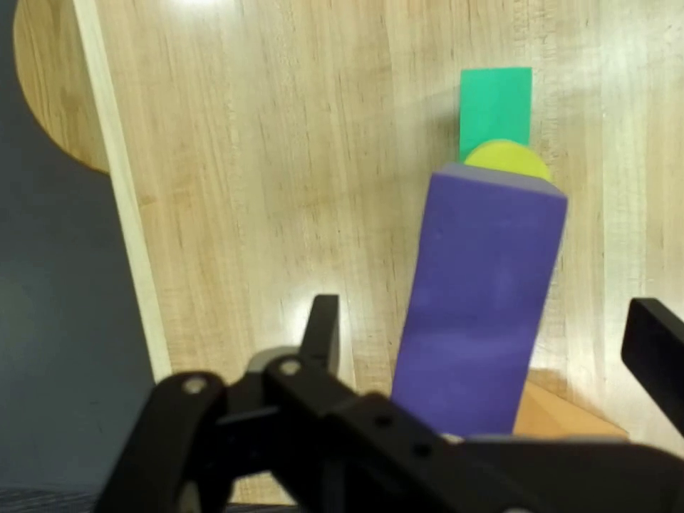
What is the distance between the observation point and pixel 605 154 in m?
0.329

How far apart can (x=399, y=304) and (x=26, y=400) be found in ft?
6.507

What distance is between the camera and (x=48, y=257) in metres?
1.771

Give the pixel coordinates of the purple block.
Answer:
(478,299)

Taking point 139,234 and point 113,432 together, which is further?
point 113,432

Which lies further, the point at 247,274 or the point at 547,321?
the point at 247,274

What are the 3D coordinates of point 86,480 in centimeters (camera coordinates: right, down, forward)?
(-90.9, 80.5, 196.2)

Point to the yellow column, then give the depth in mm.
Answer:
(510, 157), 204 mm

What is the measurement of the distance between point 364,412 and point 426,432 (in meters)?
0.012

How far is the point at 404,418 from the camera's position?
0.295ft

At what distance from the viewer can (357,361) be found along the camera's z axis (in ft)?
1.352

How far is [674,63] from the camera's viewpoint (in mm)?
307

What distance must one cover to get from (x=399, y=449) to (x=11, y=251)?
203.2 centimetres

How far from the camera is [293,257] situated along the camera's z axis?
40.6 cm

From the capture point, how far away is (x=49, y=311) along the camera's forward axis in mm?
1821

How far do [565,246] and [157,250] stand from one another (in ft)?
1.029

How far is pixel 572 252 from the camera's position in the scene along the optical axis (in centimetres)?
34.9

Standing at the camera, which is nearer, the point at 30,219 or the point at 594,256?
the point at 594,256

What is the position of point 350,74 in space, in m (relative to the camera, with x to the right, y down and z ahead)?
(0.006, -0.126, 0.362)
